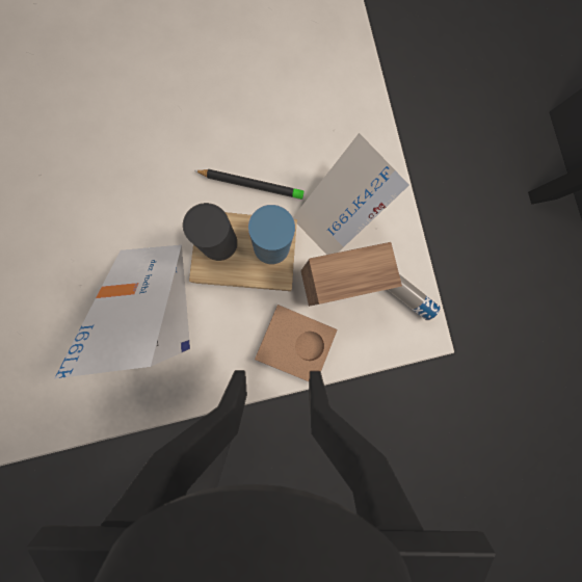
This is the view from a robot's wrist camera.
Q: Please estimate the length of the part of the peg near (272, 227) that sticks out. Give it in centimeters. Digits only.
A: 6.1
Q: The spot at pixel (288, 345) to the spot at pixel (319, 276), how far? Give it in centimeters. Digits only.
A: 8.4
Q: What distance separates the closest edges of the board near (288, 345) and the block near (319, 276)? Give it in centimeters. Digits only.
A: 1.1
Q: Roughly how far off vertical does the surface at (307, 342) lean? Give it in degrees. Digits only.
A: 90
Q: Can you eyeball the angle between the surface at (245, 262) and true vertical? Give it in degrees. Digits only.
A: 90
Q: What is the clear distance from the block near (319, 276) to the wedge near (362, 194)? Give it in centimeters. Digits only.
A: 0.5
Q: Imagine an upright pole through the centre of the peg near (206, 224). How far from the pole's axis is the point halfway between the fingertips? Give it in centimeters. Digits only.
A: 12.9
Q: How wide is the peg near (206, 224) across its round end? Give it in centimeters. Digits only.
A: 3.8
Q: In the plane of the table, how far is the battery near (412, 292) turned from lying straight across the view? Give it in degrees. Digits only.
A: 38
